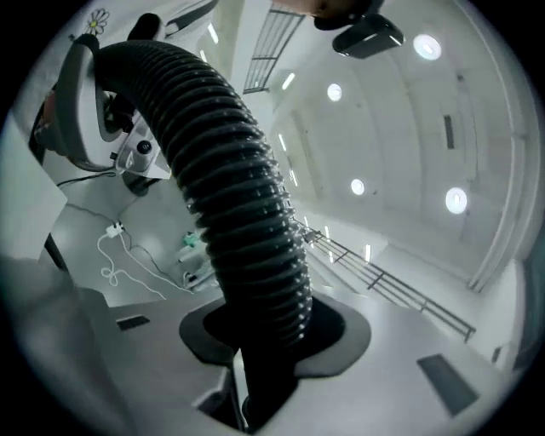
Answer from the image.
Is it more than 7 ft from the camera to the point at (171, 283)? Reply YES or NO.
Answer: NO
